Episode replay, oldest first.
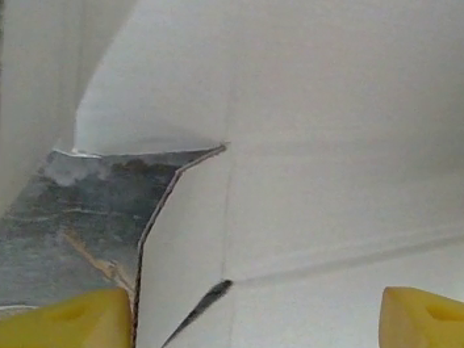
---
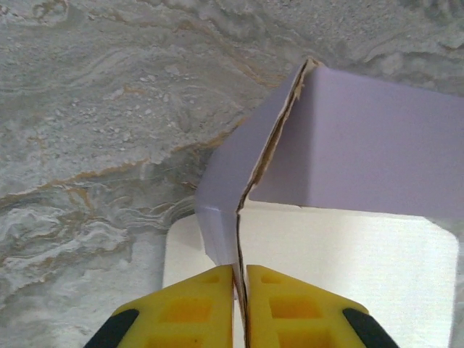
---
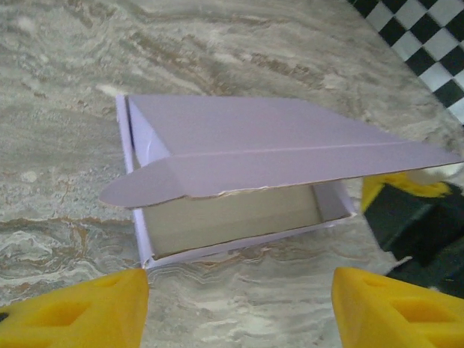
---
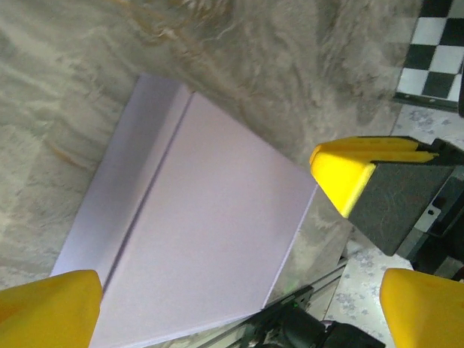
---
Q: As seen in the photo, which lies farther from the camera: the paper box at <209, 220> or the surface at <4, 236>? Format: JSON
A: {"answer": "paper box at <209, 220>"}
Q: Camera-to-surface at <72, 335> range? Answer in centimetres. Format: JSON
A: {"answer_cm": 7.9}
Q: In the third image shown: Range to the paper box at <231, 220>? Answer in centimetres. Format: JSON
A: {"answer_cm": 28.0}
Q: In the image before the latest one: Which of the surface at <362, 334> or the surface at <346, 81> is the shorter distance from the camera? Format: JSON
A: {"answer": "surface at <362, 334>"}
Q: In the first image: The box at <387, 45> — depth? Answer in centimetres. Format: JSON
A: {"answer_cm": 15.5}
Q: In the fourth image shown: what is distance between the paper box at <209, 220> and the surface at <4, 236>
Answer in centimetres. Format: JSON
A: {"answer_cm": 10.2}
